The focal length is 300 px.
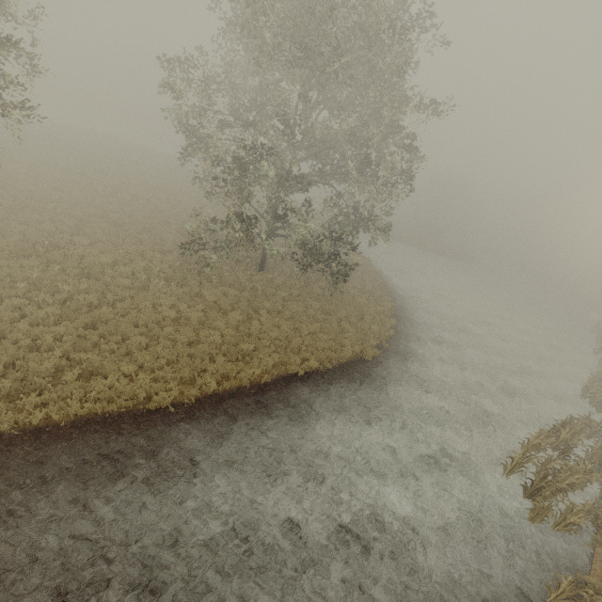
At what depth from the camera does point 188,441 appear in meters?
9.43

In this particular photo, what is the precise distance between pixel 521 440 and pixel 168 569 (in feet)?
53.9

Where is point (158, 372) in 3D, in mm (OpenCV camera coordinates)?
(-5112, 2547, 10797)

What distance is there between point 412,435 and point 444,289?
1013 inches

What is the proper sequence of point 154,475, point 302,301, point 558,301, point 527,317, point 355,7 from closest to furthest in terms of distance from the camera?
point 154,475 < point 355,7 < point 302,301 < point 527,317 < point 558,301

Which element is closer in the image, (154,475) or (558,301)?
(154,475)

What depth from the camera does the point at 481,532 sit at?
397 inches

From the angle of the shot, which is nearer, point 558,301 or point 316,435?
point 316,435

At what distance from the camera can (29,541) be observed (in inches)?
255

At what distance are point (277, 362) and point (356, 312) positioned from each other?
8.26 meters

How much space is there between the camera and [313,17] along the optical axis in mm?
11805

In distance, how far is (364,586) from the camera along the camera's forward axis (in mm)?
7742

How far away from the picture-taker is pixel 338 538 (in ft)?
28.0

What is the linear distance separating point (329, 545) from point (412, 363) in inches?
457

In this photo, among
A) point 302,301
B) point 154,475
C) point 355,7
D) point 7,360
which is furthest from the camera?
point 302,301

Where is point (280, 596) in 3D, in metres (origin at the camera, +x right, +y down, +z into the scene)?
(-0.47, 6.92, 7.04)

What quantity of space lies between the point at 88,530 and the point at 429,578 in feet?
29.3

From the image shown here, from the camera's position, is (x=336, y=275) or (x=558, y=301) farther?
(x=558, y=301)

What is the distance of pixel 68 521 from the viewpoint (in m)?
6.94

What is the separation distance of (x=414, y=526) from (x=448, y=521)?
1435mm

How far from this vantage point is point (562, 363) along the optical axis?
2645 centimetres
